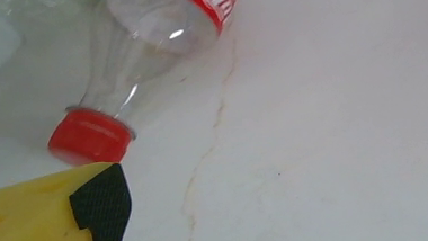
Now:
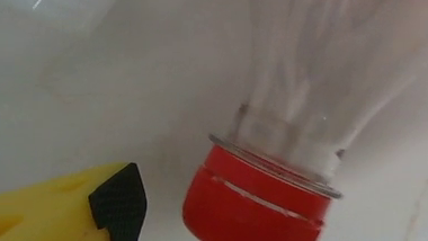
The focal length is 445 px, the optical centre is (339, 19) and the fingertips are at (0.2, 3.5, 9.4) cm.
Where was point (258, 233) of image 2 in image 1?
[92, 142]
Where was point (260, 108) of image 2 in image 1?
[95, 93]
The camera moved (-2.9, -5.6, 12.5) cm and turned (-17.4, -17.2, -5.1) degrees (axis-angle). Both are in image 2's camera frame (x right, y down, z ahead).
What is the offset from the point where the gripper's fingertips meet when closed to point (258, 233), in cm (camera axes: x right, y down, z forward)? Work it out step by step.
Same point in image 1: (92, 142)
Lens distortion: small
Without the rotation = (92, 142) rotated by (17.4, 17.2, 5.1) degrees = (248, -16)
Disparity in y = -16 - 233 = -249 px
Pixels from centre = -16 - 19 = -35 px
Depth = (focal length * move down - pixels from centre * move ahead) / disparity = (445 * (-5.6) - (-35) * 12.5) / (-249) = (-2492 - (-437.5)) / (-249) = -2054.5 / (-249) = 8.3 cm
Right of the camera = (x - centre x) * depth / focal length = (258 - 339) * 8.3 / 445 = -1.5 cm
Down from the camera = (y - centre y) * depth / focal length = (233 - 19) * 8.3 / 445 = 4.0 cm
Offset = (right, down, depth) - fingertips = (-1.5, 4.0, 8.3) - (0.2, 3.5, 9.4) = (-1.7, 0.5, -1.1) cm
Between the fingers? yes
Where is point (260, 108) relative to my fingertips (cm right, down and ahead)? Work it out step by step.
Same point in image 1: (95, 93)
Lens distortion: small
Without the rotation = (95, 93) rotated by (17.4, 17.2, 5.1) degrees = (249, -59)
Disparity in y = -59 - 108 = -167 px
Pixels from centre = -59 - 19 = -78 px
Depth = (focal length * move down - pixels from centre * move ahead) / disparity = (445 * (-5.6) - (-78) * 12.5) / (-167) = (-2492 - (-975)) / (-167) = -1517 / (-167) = 9.1 cm
Right of the camera = (x - centre x) * depth / focal length = (260 - 339) * 9.1 / 445 = -1.6 cm
Down from the camera = (y - centre y) * depth / focal length = (108 - 19) * 9.1 / 445 = 1.8 cm
Offset = (right, down, depth) - fingertips = (-1.6, 1.8, 9.1) - (0.2, 3.5, 9.4) = (-1.8, -1.7, -0.3) cm
Between the fingers? maybe
